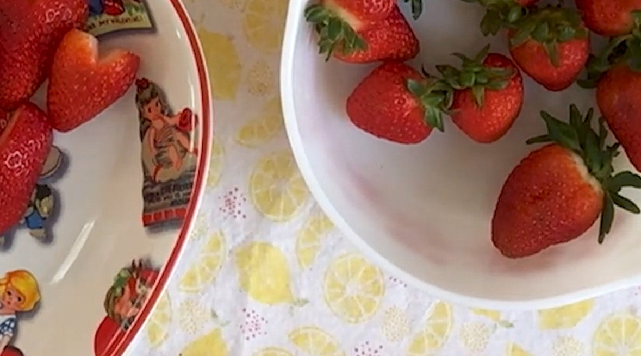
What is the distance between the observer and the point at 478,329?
73 cm

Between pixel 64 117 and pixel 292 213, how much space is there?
16 centimetres

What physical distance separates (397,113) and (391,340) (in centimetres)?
17

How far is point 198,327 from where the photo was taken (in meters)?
0.73

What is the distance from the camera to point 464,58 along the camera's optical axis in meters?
0.67

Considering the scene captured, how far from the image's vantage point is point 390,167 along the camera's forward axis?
71cm

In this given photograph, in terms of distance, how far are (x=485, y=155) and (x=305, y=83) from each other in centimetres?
13

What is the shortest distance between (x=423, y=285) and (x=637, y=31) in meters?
0.20

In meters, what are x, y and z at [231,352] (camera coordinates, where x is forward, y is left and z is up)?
(0.74, 0.06, -0.12)

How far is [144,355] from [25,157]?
6.1 inches

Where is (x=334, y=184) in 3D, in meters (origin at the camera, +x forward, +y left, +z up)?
(0.68, -0.01, 0.00)

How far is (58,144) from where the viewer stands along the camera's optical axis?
717 millimetres

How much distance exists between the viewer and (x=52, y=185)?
2.37ft

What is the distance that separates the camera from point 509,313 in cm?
73

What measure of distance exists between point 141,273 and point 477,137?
0.23 metres

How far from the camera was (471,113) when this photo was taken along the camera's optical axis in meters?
0.65

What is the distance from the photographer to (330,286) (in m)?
0.73

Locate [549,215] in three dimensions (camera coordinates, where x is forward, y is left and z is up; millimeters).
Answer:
(634, -134, -22)
